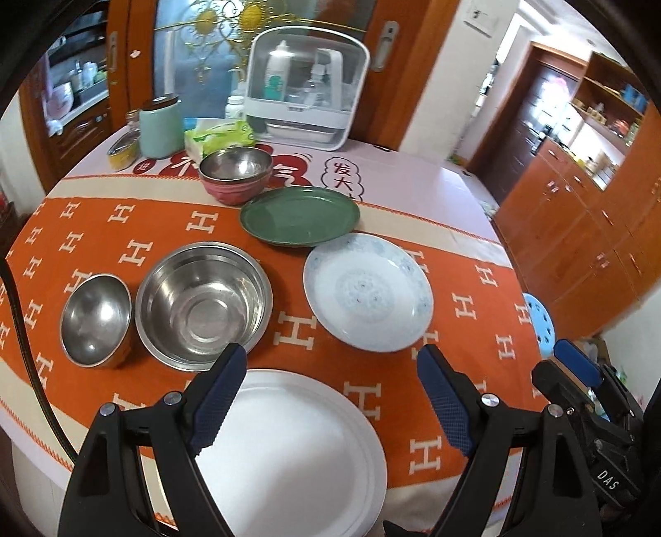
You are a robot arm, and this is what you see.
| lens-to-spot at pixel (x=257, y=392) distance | 22.9 cm |
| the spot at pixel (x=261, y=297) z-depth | 26.0 cm |
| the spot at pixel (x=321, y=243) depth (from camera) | 32.8 cm |
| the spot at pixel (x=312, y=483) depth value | 19.4 cm |
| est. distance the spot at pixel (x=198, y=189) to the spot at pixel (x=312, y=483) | 46.9 cm |
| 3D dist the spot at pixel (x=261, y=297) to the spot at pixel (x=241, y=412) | 12.2 cm |
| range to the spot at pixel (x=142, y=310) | 21.3 cm |
